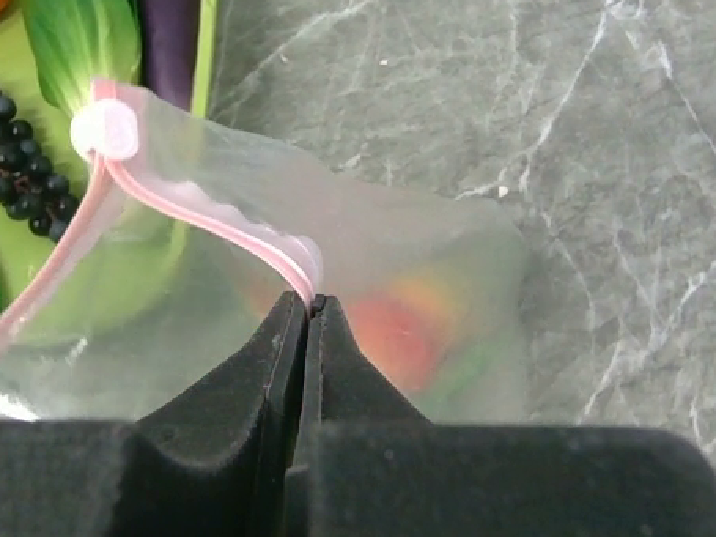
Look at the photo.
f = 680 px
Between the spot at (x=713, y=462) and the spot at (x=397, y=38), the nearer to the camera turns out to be the spot at (x=713, y=462).
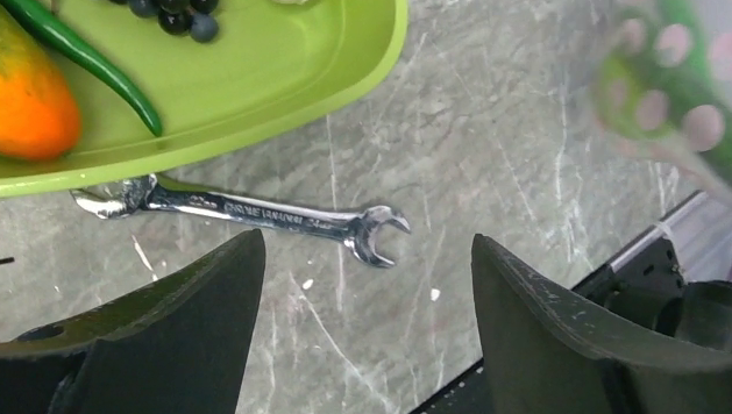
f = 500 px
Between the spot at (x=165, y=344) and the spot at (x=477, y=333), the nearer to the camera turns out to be the spot at (x=165, y=344).
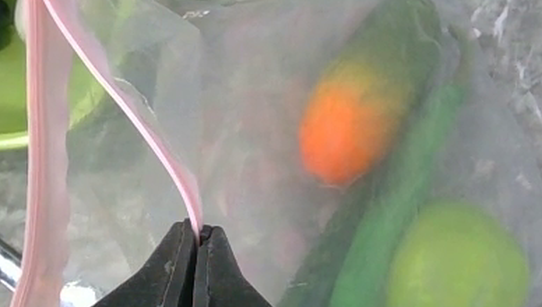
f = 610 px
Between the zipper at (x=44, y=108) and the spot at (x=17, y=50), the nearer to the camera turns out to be the zipper at (x=44, y=108).
